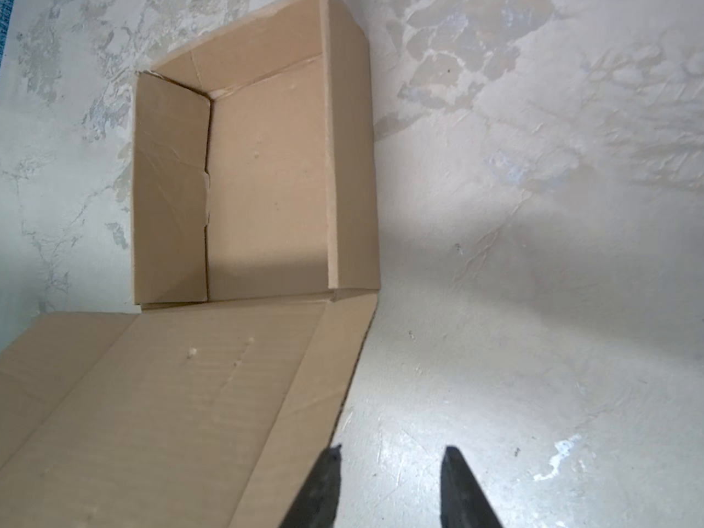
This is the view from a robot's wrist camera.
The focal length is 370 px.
Question: The surface at (697, 328) is how far from the camera? Reply in plain English.
Answer: The depth of the surface at (697, 328) is 0.144m.

Question: Can you tell how far the surface at (162, 345) is from the camera? Reply in plain English.
Answer: The surface at (162, 345) lies at roughly 0.212m from the camera.

Question: Give the 3D distance separating the surface at (496, 391) and the surface at (147, 139). Reply in plain English.
Answer: As the crow flies, the surface at (496, 391) to the surface at (147, 139) is 0.271m.

Question: Distance from camera to the surface at (147, 139) minus distance to the surface at (496, 391): what is it? Reply in plain English.
Answer: Relative to the surface at (496, 391), the surface at (147, 139) is further back by 0.086m.

Question: What's the distance from my viewpoint to the surface at (494, 71)? Reply in plain English.
Answer: By my estimate, the surface at (494, 71) is 0.196m from the camera.

